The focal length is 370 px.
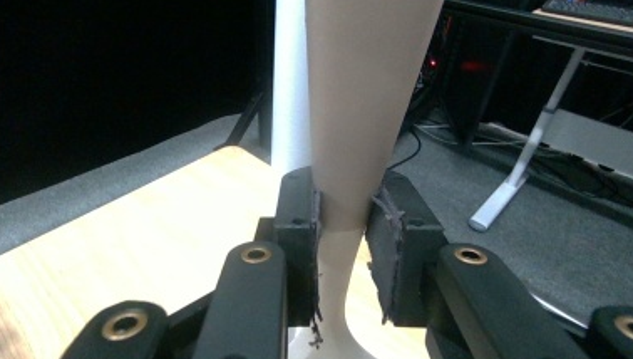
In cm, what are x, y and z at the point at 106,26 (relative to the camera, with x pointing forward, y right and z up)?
(110.2, -65.0, 47.4)

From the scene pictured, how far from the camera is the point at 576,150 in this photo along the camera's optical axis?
146.0 centimetres

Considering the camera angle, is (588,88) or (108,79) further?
(588,88)

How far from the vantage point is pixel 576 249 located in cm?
141.2

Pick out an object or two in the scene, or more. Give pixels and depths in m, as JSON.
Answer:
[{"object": "pale handle", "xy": [345, 150], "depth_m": 0.079}]

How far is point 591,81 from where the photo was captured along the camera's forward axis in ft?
5.076

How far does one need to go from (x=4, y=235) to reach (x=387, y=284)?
157.3 centimetres

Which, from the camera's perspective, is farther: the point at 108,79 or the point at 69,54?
the point at 108,79

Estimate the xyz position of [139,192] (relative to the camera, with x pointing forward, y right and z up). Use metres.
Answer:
(0.557, -0.275, -0.020)

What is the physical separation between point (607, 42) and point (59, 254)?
42.08 inches

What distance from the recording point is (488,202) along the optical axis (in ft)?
5.030

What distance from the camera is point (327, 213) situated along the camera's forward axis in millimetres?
94

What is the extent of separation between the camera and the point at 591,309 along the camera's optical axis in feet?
3.936

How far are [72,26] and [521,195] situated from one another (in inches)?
71.36

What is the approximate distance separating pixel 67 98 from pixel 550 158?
2.140 metres

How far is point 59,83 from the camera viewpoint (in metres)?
1.066

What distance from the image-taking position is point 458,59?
1.928 m

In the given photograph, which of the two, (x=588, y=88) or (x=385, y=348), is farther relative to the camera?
(x=588, y=88)
